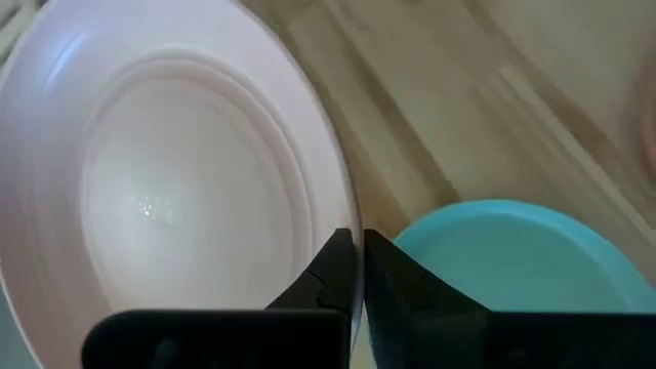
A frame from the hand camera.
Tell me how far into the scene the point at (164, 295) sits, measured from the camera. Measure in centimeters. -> 15.6 cm.
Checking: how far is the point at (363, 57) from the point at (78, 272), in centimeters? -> 26.7 cm.
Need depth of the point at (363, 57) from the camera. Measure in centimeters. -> 30.7 cm.
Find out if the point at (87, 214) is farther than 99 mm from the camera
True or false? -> True.
